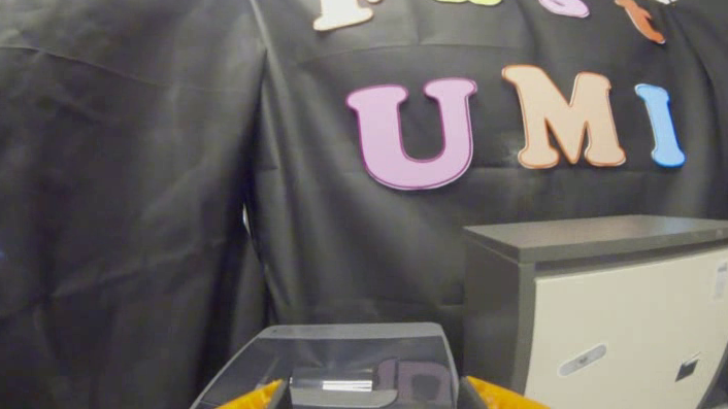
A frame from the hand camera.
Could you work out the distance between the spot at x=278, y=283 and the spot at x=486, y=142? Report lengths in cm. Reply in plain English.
Roughly 60.4 cm in a straight line.

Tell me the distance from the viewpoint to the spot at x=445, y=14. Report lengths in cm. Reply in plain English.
Estimated at 71.7 cm.

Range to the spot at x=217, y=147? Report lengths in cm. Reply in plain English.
Approximately 61.2 cm.

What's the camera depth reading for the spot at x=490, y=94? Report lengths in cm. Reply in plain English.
About 70.0 cm from the camera.

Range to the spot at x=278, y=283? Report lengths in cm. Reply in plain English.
Roughly 76.6 cm from the viewpoint.

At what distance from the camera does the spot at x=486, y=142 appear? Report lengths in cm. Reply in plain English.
70.4 cm, roughly.

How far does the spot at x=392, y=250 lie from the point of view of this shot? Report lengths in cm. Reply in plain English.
I'd say 73.2 cm.

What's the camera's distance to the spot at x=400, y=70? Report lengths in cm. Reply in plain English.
Somewhere near 72.6 cm.

